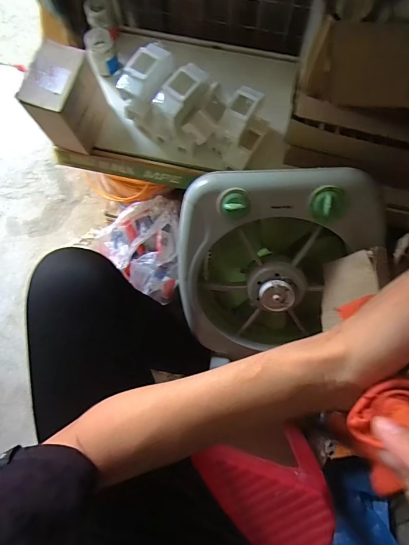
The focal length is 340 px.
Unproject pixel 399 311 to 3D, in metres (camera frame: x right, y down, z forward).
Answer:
(0.107, 0.021, 0.183)

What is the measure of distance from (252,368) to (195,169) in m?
0.490

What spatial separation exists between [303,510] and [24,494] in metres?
0.425

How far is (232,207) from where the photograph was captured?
1.747 ft

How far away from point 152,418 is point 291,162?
51.9cm

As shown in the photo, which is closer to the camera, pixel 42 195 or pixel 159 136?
pixel 159 136

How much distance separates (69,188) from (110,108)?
532mm

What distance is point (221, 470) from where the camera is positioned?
505 mm

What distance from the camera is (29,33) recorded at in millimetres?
1337

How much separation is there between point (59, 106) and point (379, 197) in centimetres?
52.8

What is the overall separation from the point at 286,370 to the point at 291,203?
14.46 inches

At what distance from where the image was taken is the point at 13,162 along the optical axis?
45.27 inches

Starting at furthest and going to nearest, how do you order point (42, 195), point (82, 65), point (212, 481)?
1. point (42, 195)
2. point (82, 65)
3. point (212, 481)

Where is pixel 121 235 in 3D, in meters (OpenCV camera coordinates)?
(-0.176, -0.079, 0.712)

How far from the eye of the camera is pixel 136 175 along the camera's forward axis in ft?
2.236

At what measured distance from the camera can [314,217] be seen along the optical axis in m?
0.530

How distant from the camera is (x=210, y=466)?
1.654ft

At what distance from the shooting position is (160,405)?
266 millimetres

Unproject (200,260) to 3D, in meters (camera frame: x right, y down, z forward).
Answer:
(-0.008, -0.022, 0.595)

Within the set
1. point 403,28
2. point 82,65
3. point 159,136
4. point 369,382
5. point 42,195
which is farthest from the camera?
point 42,195

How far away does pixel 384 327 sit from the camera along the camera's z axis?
0.613 ft

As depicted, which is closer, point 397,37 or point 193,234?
point 397,37
